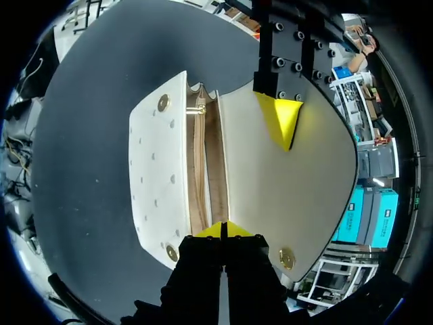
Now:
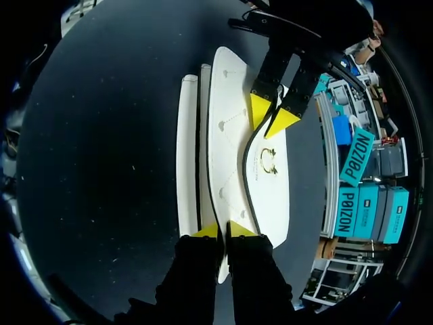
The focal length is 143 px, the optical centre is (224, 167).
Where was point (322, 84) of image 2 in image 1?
hidden
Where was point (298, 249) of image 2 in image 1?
hidden
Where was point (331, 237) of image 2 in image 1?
hidden
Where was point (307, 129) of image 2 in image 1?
hidden
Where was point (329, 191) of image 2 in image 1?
hidden
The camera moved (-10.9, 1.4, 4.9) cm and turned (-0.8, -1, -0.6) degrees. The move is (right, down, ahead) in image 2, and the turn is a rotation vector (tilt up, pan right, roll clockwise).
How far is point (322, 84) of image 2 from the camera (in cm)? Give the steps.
Match in image 1: hidden, so can't triangulate
Depth by eye ≈ 159.7 cm
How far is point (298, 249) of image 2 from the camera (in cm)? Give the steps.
Match in image 1: hidden, so can't triangulate
Depth by eye ≈ 27.8 cm
